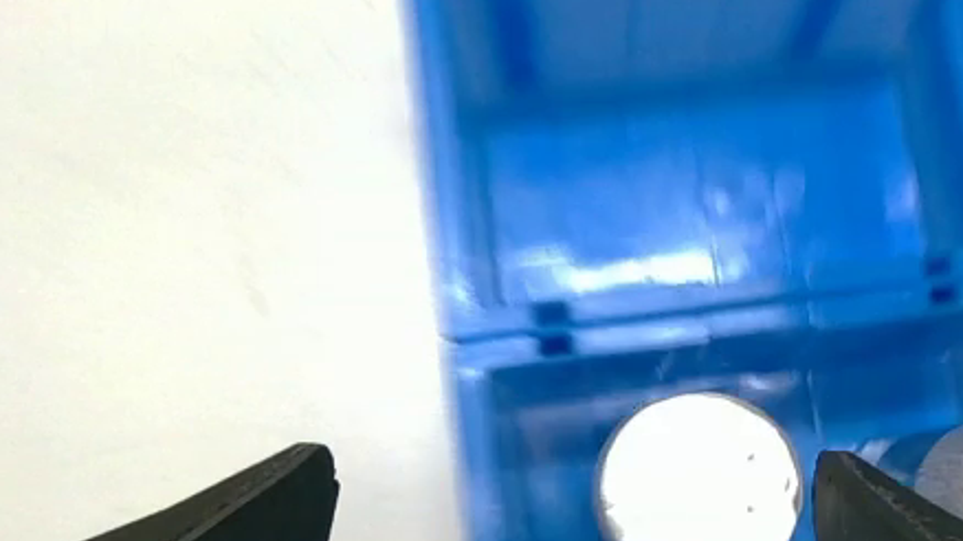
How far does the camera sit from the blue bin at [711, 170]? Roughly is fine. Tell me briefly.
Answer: 416 mm from the camera.
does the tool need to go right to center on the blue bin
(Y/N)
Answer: Y.
